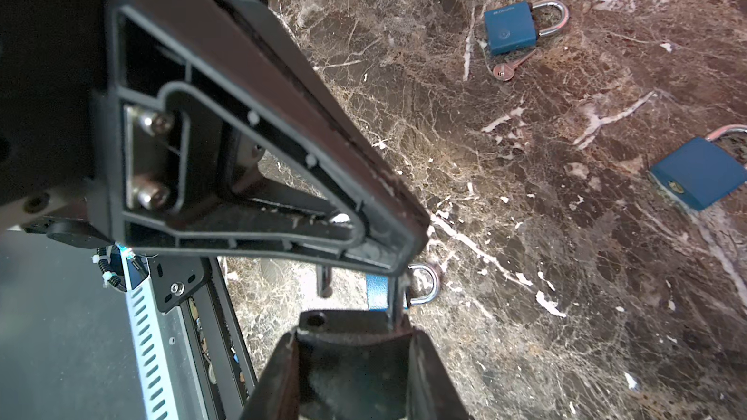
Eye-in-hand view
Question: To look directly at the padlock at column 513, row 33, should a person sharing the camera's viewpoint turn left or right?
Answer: Right.

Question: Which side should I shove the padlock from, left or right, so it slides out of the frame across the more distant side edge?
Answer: Right.

